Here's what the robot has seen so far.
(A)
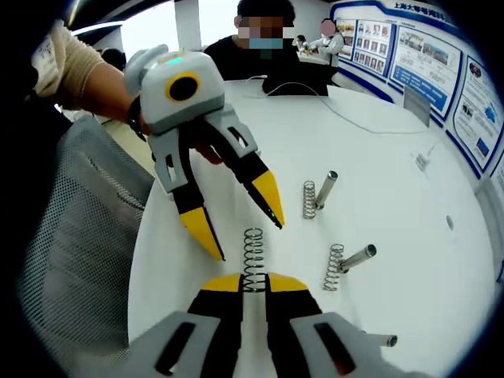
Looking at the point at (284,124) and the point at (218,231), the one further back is the point at (284,124).
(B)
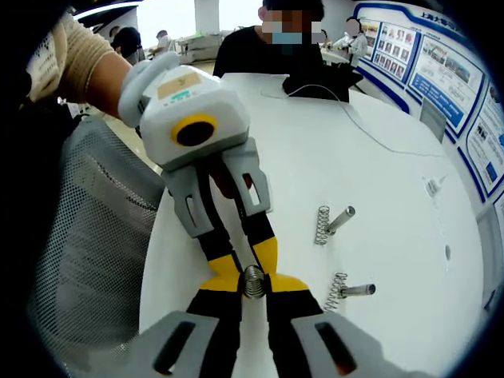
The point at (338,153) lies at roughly 29.0 centimetres from the camera.
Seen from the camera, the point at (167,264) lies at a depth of 17.5 centimetres.
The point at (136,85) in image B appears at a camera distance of 7.2 centimetres.
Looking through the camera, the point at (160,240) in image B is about 19.2 centimetres away.
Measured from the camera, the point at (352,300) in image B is 14.8 centimetres away.
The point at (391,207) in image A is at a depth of 20.0 centimetres.
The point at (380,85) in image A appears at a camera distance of 176.0 centimetres.
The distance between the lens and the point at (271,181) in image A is 14.2 centimetres.
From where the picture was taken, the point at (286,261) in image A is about 16.3 centimetres away.
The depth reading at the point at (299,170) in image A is 24.8 centimetres.
